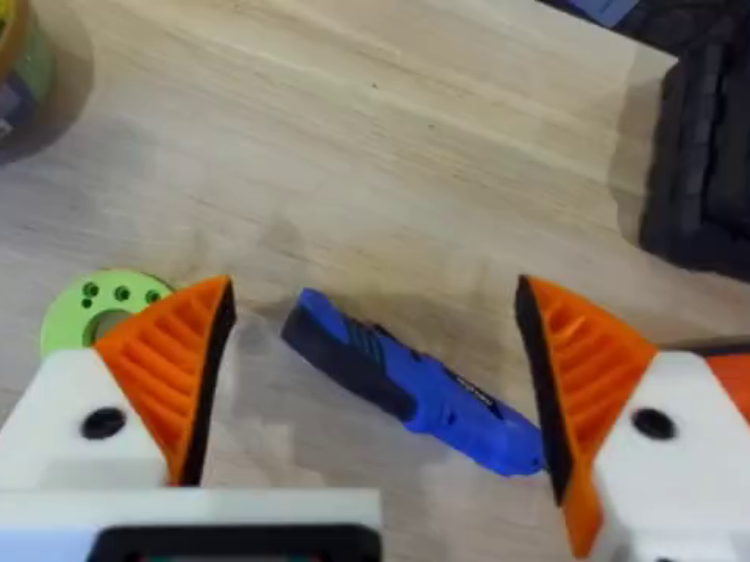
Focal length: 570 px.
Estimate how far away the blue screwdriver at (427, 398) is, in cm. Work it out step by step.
Physical size ≈ 20.0 cm
Endpoints: (292, 311), (539, 470)
Apparent size = √((539 − 292)² + (470 − 311)²) = 294 px
Distance = focal length × physical size / apparent size = 570 × 20.0 / 294 = 38.8 cm
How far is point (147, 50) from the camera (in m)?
0.410
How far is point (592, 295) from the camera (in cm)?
44.6
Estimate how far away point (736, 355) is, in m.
0.409
